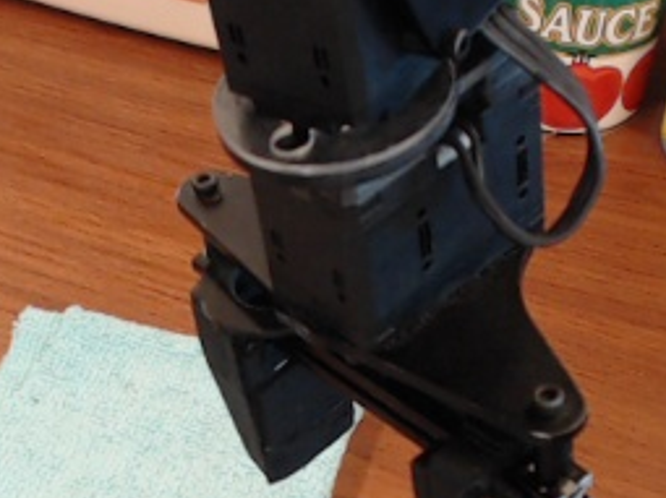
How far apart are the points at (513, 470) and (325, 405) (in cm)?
7.6
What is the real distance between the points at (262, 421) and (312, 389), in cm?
1.4
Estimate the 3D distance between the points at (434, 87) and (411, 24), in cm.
1.6
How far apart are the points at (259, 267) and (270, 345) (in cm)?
2.8
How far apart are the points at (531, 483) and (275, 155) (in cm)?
7.5
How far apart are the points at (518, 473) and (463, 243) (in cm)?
4.2
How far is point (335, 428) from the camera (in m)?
0.354
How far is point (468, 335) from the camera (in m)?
0.279
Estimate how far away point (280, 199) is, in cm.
27.2
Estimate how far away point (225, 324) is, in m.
0.317
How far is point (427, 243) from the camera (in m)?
0.274
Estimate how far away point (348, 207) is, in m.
0.257
